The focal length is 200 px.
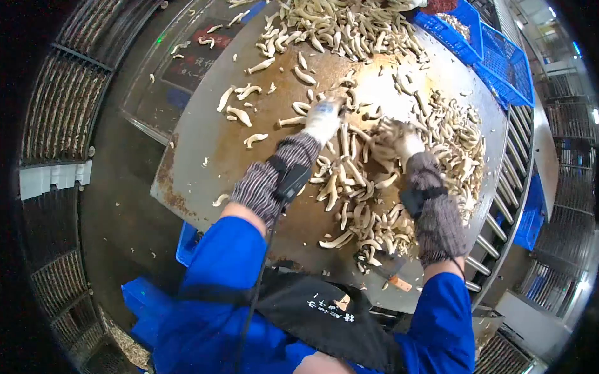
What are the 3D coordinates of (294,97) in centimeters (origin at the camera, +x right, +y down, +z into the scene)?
(-1.6, -26.3, 52.9)

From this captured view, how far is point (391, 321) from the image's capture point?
61.7 cm

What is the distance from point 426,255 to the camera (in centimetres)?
31.6

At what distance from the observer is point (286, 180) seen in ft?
1.147

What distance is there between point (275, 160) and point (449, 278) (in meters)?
0.402

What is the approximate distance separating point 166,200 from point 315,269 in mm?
541

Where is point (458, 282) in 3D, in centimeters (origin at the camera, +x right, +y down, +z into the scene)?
(27.2, 16.7, 22.0)

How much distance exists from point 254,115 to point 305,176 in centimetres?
30.0

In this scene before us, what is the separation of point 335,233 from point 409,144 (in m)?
0.328

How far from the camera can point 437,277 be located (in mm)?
248

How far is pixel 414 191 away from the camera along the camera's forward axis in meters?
0.375

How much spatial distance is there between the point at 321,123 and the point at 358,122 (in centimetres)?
18.7

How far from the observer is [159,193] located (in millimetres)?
532

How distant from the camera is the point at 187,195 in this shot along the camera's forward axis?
0.542 m

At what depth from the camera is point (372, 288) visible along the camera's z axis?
594 millimetres

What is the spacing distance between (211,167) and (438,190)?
59.3 centimetres

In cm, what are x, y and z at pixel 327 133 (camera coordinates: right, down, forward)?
(6.2, -12.1, 43.1)

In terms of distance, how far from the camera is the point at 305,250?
0.576 meters
